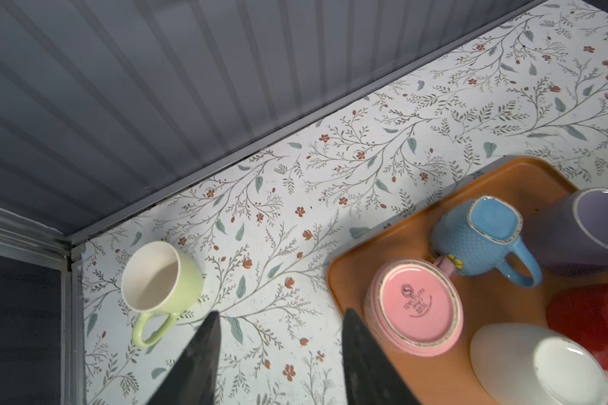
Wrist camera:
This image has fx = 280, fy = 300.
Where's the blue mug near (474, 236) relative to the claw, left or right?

right

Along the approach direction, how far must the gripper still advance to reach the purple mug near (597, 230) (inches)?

roughly 6.9 inches

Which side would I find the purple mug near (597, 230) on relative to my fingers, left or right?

right

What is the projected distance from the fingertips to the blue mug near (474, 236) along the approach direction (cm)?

roughly 18.2 centimeters

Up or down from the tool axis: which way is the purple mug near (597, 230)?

down

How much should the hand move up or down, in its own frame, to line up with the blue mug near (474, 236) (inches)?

down 4.6 inches

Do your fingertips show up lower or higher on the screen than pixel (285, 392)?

higher

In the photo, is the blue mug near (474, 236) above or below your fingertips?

above

